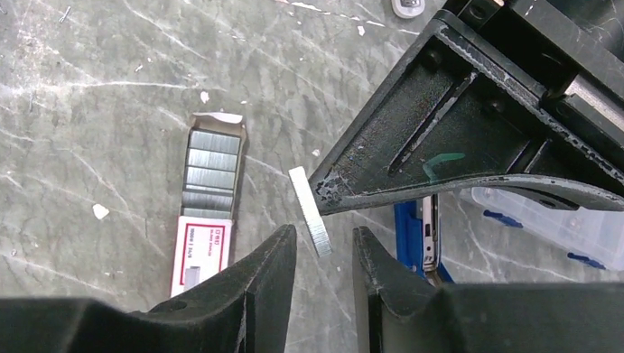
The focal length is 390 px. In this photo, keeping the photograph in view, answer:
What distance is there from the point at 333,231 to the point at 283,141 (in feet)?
0.278

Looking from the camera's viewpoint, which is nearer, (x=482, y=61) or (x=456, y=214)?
(x=482, y=61)

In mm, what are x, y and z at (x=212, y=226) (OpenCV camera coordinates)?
(-69, 35, 279)

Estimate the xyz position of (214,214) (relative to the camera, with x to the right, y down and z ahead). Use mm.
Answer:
(-69, 27, 285)

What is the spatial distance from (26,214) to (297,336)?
0.683 ft

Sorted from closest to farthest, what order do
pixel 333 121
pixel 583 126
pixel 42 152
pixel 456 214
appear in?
pixel 583 126, pixel 42 152, pixel 333 121, pixel 456 214

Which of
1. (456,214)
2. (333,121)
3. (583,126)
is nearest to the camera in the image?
(583,126)

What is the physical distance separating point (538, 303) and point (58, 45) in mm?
316

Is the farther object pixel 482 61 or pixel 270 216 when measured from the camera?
pixel 270 216

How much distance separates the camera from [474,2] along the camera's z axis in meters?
0.127

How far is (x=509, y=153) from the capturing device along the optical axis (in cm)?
14.8

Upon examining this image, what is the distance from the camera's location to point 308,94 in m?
0.319

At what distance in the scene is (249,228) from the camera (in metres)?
0.304

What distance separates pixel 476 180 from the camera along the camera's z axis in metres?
0.142

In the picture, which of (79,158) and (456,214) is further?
(456,214)

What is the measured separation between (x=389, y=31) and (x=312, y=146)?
125 mm

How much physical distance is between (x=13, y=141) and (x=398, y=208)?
0.922 feet

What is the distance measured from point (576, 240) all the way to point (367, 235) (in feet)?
1.072

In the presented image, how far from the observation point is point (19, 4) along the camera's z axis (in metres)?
0.263

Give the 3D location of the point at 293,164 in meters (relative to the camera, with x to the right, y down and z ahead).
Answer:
(-0.015, -0.009, 0.315)

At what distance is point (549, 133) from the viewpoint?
13.6 centimetres

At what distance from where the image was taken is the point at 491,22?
0.438 feet

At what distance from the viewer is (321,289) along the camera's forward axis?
32.2 cm
